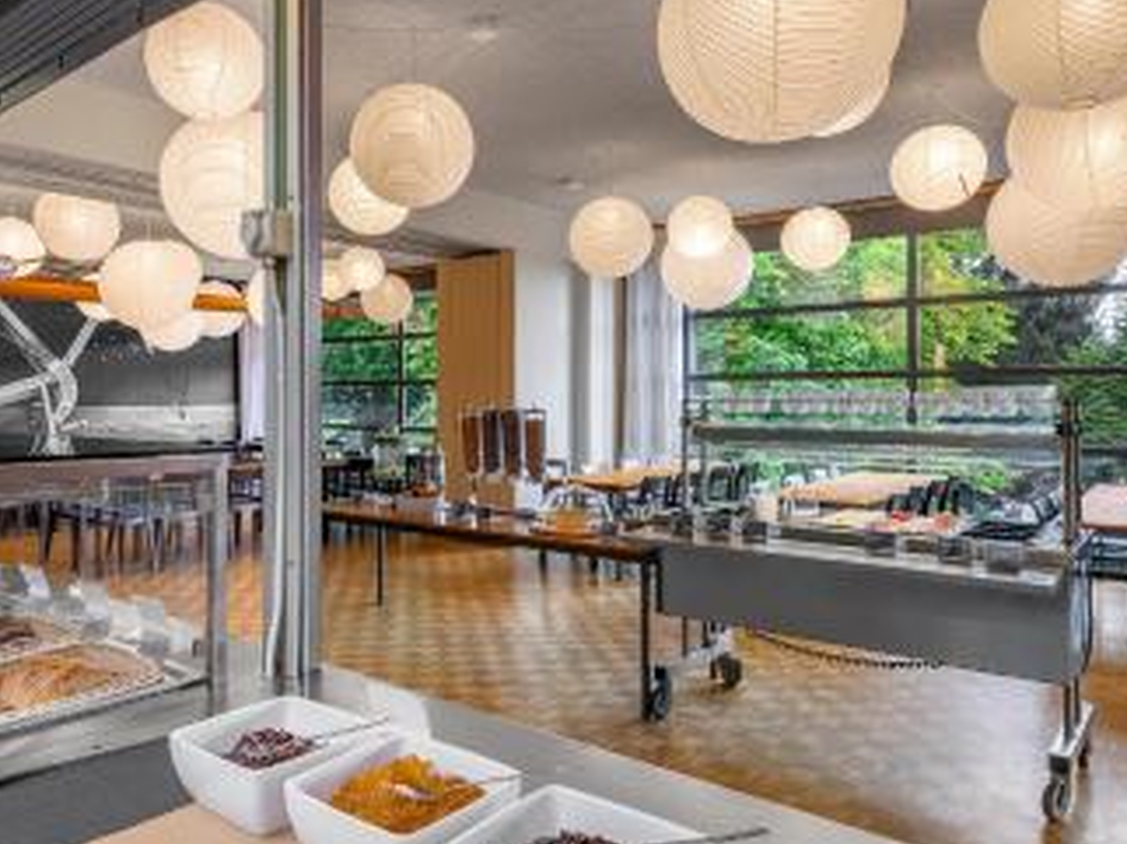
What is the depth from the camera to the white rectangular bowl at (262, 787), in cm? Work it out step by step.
Opposite edges: (166, 739), (368, 739)
Actual size parallel to the image plane ~ 21.3 cm
Size in pixels = 368 - 166 = 202 px
Focal length ~ 910 px
Distance from the camera = focal length * actual size / size in pixels = 910 * 21.3 / 202 = 96.0 cm
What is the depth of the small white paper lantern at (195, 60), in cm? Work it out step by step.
Opposite edges: (142, 60), (264, 60)
Actual size parallel to the image plane ~ 30.2 cm
Size in pixels = 264 - 142 = 122 px
Distance from the camera = focal length * actual size / size in pixels = 910 * 30.2 / 122 = 225.3 cm
